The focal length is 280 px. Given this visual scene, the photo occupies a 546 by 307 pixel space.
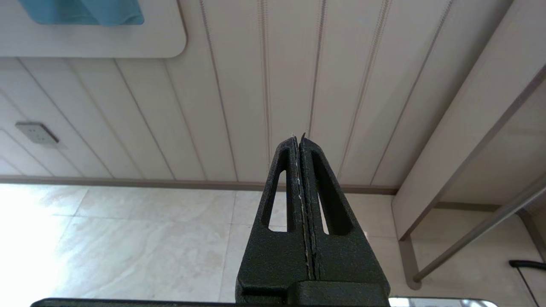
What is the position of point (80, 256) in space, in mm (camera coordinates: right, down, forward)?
(-670, 341, 979)

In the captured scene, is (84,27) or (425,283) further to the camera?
(425,283)

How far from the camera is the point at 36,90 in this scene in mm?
714

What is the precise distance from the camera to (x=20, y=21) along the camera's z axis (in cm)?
55.0

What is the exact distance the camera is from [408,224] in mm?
867

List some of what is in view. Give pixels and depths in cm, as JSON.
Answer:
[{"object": "panelled wall", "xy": [264, 85], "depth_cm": 67.9}, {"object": "tiled floor", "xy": [140, 243], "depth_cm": 99.8}]

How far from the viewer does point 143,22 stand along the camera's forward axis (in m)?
0.532

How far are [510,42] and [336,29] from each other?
0.308 metres

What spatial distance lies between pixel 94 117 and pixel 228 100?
411mm

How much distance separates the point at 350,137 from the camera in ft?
2.687

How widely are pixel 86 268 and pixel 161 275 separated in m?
0.269

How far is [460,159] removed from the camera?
0.607 metres

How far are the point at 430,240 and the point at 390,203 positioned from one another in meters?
0.181

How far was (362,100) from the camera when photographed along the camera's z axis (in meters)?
0.700

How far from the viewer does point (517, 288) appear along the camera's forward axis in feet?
2.785

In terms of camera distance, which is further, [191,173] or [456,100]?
[191,173]

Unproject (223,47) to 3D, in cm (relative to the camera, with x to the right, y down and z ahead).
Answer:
(-9.7, -24.9, 59.3)
